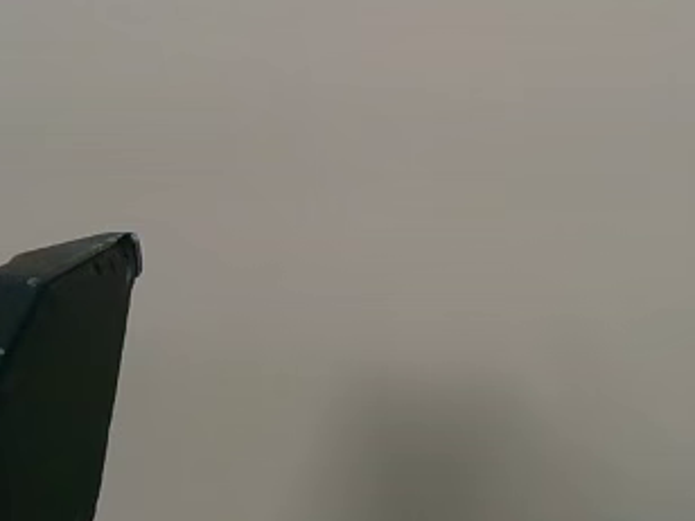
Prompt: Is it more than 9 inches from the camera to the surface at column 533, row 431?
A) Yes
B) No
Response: B)

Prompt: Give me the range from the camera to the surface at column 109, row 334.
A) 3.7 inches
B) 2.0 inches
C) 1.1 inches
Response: A)

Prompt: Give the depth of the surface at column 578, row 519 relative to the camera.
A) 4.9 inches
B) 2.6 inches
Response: A)

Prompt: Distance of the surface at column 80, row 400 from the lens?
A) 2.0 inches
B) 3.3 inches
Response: B)

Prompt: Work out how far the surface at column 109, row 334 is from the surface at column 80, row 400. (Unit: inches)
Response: 0.5 inches

